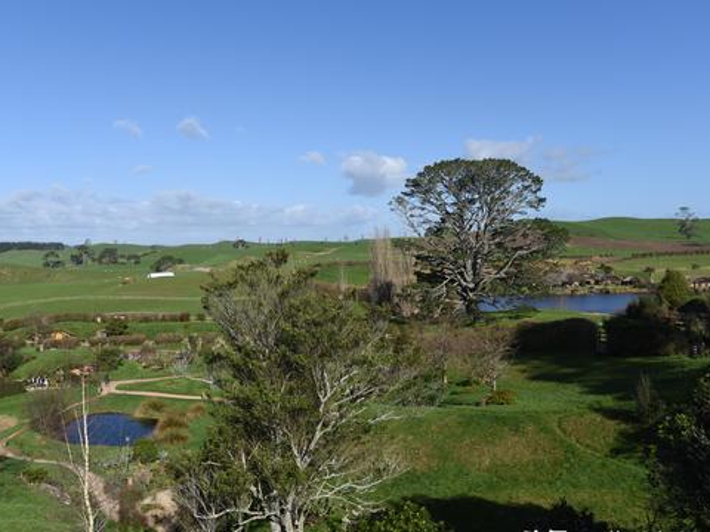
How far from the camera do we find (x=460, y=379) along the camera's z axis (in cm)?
4164

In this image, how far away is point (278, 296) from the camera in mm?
30959

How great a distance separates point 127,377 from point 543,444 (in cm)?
4095

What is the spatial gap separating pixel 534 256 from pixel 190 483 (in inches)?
1587

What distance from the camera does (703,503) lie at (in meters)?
12.4

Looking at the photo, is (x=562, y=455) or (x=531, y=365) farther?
(x=531, y=365)

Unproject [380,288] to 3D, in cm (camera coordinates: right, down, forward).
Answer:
(294, 262, 6832)

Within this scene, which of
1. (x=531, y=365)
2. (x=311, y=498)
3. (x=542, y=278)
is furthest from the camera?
(x=542, y=278)

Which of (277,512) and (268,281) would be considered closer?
(277,512)

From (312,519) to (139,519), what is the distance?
7.72 metres

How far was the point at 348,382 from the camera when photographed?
20.7 metres

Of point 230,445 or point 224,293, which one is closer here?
point 230,445

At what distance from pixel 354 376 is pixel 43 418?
2960cm

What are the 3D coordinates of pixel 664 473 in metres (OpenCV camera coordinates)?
(6.89, 4.62, 13.37)

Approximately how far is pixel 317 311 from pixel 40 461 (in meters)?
24.5

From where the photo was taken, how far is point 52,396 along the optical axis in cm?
4244

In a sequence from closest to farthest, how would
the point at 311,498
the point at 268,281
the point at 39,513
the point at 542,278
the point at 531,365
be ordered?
1. the point at 311,498
2. the point at 39,513
3. the point at 268,281
4. the point at 531,365
5. the point at 542,278

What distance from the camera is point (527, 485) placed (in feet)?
82.7

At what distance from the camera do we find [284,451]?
63.2 feet

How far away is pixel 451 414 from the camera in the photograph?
31559 mm

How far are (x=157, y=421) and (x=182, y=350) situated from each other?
17605 mm

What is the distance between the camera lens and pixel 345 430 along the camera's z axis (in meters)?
19.6

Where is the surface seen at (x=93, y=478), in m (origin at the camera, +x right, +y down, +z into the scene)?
(-13.17, 10.71, 30.25)
